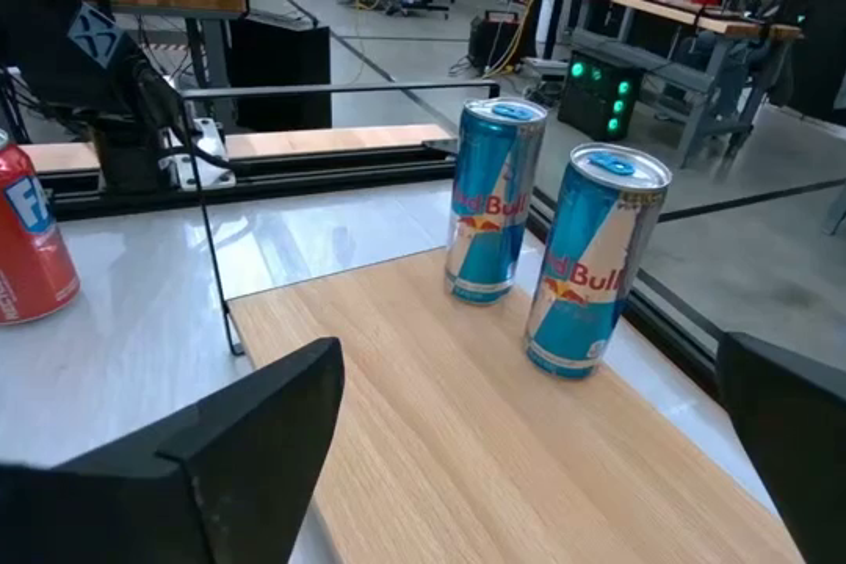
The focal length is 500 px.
The gap between the jaw tips and the red can at (28, 271) is about 39 cm.
Measured at the fingertips, my distance to the blue-and-silver can at (616, 180) is 16 cm.
